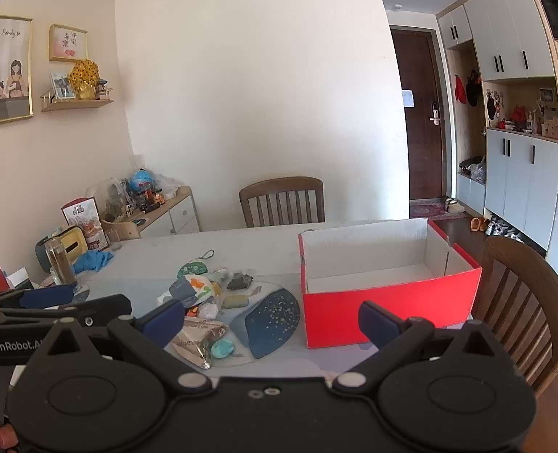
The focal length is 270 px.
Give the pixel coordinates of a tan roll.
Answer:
(235, 301)

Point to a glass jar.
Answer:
(61, 262)

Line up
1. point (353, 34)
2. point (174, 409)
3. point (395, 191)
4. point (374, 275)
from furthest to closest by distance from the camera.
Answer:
point (395, 191) → point (353, 34) → point (374, 275) → point (174, 409)

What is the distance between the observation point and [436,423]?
34mm

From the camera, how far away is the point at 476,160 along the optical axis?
2.433m

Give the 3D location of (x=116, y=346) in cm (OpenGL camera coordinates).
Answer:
(-5.1, -3.7, -6.7)

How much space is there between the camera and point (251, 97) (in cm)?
135.4

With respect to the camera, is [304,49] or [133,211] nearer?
[304,49]

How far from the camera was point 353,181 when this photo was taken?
147.5 cm

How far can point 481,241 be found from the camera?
1974 millimetres

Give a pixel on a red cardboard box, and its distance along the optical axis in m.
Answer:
(389, 295), 0.335 m

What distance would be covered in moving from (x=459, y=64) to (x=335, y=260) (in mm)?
3206

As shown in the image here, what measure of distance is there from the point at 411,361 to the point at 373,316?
0.047m

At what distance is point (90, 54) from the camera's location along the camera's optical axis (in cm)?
103.1

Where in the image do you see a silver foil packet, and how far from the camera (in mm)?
(197, 340), 388 mm

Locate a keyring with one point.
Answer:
[194, 268]

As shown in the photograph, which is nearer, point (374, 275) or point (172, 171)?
point (374, 275)

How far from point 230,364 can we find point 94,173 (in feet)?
4.253

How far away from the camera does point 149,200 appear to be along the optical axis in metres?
1.351

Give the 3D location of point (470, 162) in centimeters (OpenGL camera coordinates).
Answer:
(220.8, 76.4, -248.8)

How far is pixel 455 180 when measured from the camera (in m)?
2.703

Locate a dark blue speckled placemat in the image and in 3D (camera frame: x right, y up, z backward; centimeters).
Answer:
[273, 320], at (-0.9, -16.9, -46.5)

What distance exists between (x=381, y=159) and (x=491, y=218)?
5.544 ft
